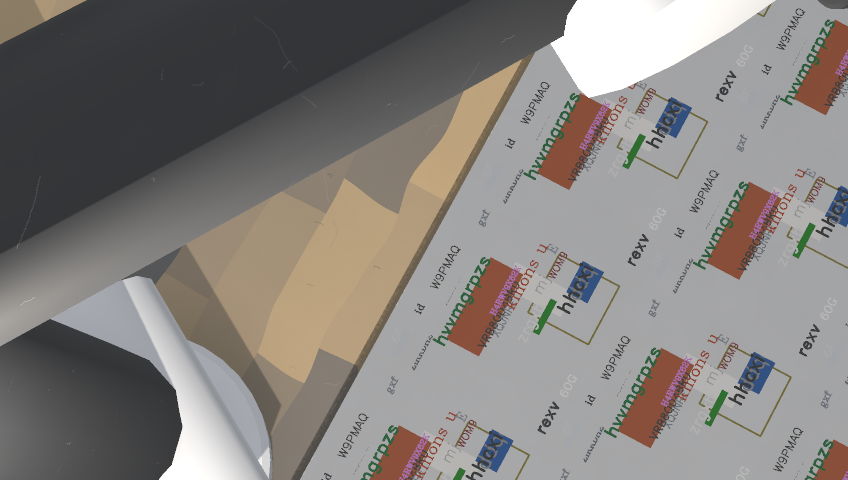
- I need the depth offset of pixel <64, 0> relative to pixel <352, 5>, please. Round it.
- 0.7 meters
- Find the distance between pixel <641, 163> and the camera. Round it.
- 2.4 meters
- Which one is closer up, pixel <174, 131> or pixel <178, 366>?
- pixel <174, 131>
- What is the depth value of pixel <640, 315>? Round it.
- 2.4 meters
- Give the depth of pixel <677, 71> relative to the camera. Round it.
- 2.4 meters
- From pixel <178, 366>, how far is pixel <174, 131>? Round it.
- 0.5 meters
